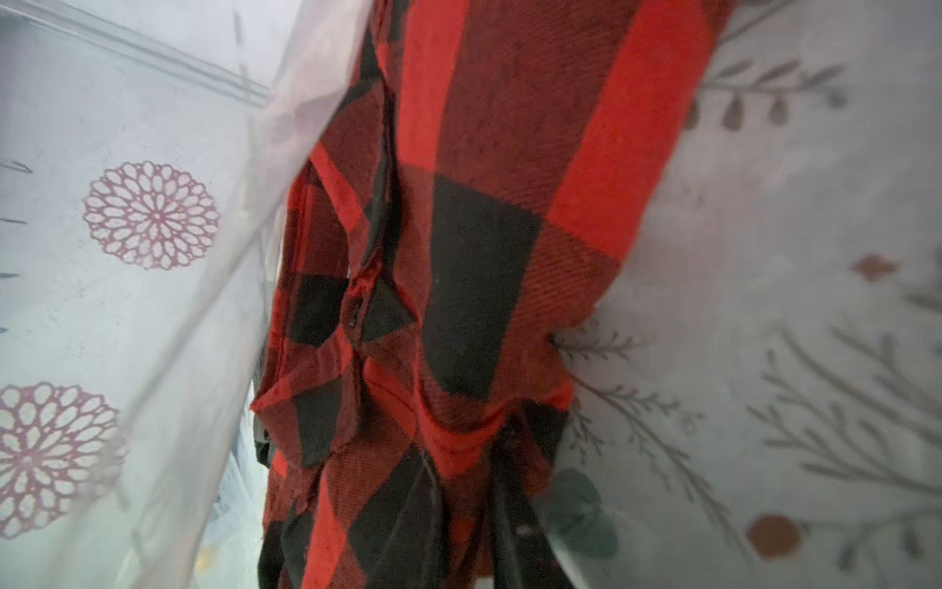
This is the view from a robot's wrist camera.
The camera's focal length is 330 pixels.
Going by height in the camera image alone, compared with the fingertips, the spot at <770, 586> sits lower.
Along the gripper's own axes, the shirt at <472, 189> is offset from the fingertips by 0 cm right, 7 cm up and 1 cm forward.
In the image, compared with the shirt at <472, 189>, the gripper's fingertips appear lower.
